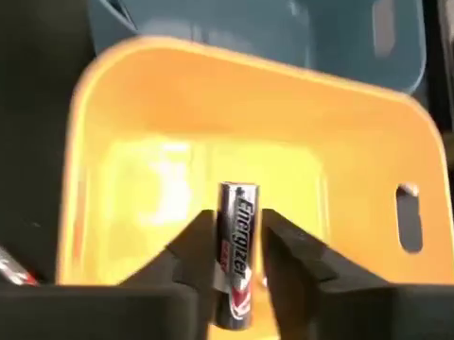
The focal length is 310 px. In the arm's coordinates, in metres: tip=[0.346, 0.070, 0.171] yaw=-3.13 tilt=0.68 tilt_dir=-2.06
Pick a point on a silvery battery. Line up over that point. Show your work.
Silvery battery: at (236, 247)
Where the gripper would land: (233, 223)
Error right in the image ≈ -0.005 m
Error up in the image ≈ -0.008 m
Image right, in the arm's axes = (cos(yaw), sin(yaw)) = (cos(-3.13), sin(-3.13)) = (-1.000, -0.012)
Image up, in the arm's axes = (-sin(yaw), cos(yaw)) = (0.012, -1.000)
Move = error right × image right + error up × image up = -0.005 × (-1.000, -0.012) + (-0.008) × (0.012, -1.000) = (0.005, 0.008) m
Target = tip + move = (0.346, 0.070) + (0.005, 0.008) = (0.351, 0.078) m
Length of the move = √(0.005² + 0.008²) = 0.009 m
Lined up already (within 0.02 m)? 0.009 < 0.02, so yes
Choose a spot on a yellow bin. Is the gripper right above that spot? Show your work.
Yellow bin: at (116, 170)
Where the gripper would land: (233, 223)
Error right in the image ≈ -0.029 m
Error up in the image ≈ 0.048 m
Image right, in the arm's axes = (cos(yaw), sin(yaw)) = (cos(-3.13), sin(-3.13)) = (-1.000, -0.012)
Image up, in the arm's axes = (-sin(yaw), cos(yaw)) = (0.012, -1.000)
Move = error right × image right + error up × image up = -0.029 × (-1.000, -0.012) + 0.048 × (0.012, -1.000) = (0.030, -0.048) m
Target = tip + move = (0.346, 0.070) + (0.030, -0.048) = (0.376, 0.022) m
Length of the move = √(0.030² + (-0.048)²) = 0.057 m
Lined up (within 0.02 m)? 0.057 ≥ 0.02, so no
